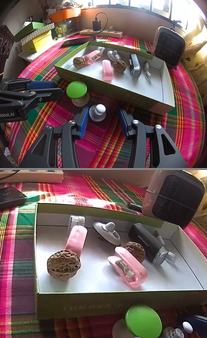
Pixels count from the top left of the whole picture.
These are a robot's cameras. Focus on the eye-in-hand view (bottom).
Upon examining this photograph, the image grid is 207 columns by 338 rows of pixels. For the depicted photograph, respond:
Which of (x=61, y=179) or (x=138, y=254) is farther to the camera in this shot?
(x=61, y=179)

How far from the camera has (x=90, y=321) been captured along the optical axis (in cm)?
14.8

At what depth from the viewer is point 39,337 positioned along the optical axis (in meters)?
0.123

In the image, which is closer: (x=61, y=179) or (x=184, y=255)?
(x=184, y=255)

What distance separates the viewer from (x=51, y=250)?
0.657ft

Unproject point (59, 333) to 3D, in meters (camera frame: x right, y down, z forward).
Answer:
(-0.036, 0.063, 0.130)

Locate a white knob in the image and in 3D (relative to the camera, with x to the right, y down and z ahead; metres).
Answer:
[175,333], at (0.066, 0.068, 0.139)

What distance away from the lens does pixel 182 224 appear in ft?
1.182

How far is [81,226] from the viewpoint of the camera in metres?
0.211

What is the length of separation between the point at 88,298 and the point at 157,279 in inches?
4.83

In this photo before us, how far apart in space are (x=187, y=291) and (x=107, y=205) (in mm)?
245

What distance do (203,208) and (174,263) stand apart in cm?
53.1

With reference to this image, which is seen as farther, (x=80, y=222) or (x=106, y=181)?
(x=106, y=181)

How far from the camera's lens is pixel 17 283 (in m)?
0.154

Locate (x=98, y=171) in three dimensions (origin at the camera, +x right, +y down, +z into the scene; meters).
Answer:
(-0.014, -0.276, 0.544)

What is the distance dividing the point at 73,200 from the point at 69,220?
10.3cm

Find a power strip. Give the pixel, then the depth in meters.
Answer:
[33,176], 0.361 meters

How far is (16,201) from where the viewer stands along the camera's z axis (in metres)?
0.260

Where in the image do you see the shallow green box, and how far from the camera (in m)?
(101, 305), 0.139 m

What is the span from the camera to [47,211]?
22.3 cm
